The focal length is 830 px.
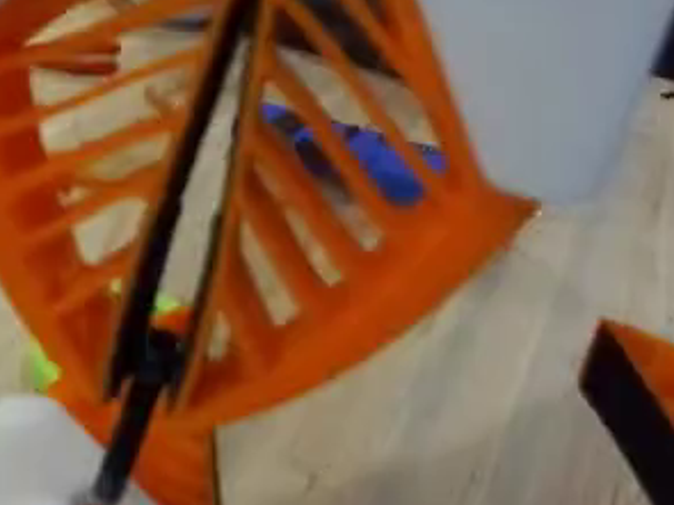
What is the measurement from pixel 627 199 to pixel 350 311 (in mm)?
597

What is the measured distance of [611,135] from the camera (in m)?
0.114

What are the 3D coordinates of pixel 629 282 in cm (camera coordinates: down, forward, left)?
(2.0, 57.4, -18.5)

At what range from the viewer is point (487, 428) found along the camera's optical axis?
1.407 ft

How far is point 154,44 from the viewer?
0.809 meters

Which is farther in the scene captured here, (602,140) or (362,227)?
(362,227)

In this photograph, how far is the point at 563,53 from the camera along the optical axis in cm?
11.0

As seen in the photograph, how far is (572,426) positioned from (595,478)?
35mm

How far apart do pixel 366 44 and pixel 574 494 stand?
52.7 centimetres

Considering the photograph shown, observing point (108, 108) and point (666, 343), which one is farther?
point (108, 108)

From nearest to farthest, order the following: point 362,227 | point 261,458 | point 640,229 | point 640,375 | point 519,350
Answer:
1. point 640,375
2. point 261,458
3. point 519,350
4. point 362,227
5. point 640,229

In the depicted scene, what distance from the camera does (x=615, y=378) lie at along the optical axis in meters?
0.196

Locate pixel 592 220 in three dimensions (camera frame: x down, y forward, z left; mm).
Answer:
(-22, 641, -181)

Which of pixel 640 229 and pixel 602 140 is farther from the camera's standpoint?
pixel 640 229

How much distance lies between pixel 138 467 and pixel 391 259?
0.075 metres

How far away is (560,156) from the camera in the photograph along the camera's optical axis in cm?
11.5

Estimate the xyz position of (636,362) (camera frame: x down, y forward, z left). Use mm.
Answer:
(24, 192, -64)

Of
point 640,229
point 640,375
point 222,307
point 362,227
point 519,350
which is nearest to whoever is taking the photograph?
point 222,307

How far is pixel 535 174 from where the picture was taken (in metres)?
0.116

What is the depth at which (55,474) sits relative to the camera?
133 millimetres

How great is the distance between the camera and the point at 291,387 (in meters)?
0.132

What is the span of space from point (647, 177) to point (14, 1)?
26.56 inches

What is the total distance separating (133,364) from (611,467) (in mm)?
341
